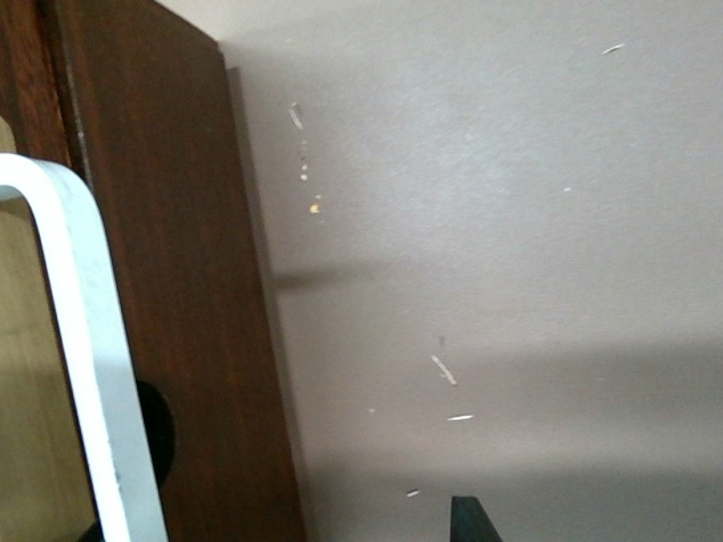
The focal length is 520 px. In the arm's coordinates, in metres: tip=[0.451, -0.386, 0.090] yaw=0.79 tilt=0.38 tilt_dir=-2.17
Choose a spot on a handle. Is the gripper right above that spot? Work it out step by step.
Handle: pixel (104, 388)
Spot straight below the gripper: (385, 407)
Gap right in the image ≈ -0.025 m
Gap up in the image ≈ 0.053 m
Image right, in the arm's axes = (cos(yaw), sin(yaw)) = (cos(0.79), sin(0.79)) = (0.704, 0.710)
Image up, in the arm's axes = (-sin(yaw), cos(yaw)) = (-0.710, 0.704)
Move = gap right × image right + gap up × image up = -0.025 × (0.704, 0.710) + 0.053 × (-0.710, 0.704) = (-0.055, 0.020) m
Target = tip + move = (0.451, -0.386) + (-0.055, 0.020) = (0.396, -0.366) m
Distance to move = √((-0.055)² + 0.020²) = 0.059 m
Lined up (within 0.02 m)? 0.059 ≥ 0.02, so no
